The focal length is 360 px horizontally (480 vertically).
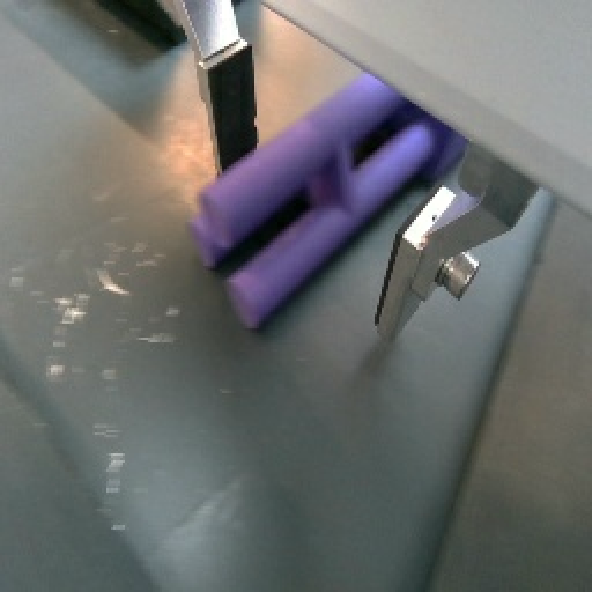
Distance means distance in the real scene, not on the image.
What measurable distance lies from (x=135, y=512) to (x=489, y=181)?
0.120m

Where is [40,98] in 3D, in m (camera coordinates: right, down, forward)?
(-0.124, -0.074, 0.178)

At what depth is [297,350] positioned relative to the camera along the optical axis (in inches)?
5.28

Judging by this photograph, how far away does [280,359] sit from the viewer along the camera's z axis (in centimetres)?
13.2

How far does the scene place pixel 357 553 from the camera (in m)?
0.107

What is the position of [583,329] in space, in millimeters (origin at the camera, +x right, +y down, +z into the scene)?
(100, 9, 121)

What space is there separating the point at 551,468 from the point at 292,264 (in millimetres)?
91

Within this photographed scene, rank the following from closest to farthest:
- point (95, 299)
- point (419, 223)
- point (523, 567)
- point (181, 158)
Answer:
point (523, 567), point (419, 223), point (95, 299), point (181, 158)

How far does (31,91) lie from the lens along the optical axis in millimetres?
179

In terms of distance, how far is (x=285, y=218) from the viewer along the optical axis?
0.160 m

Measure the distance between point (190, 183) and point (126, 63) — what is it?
0.080 meters

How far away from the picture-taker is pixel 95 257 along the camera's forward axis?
142 mm

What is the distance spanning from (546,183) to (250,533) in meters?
0.099

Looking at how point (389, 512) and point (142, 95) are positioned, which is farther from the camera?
point (142, 95)

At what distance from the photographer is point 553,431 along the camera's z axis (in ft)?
0.347

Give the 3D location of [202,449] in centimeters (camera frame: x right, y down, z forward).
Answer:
(-2.8, 3.7, 11.6)

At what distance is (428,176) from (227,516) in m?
0.145

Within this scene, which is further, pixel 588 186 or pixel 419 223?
pixel 419 223

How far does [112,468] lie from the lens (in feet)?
0.363

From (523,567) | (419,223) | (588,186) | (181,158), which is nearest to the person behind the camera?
(588,186)

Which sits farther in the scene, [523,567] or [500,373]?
[500,373]

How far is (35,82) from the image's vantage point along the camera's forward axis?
0.599 feet

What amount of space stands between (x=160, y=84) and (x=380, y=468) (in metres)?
0.177
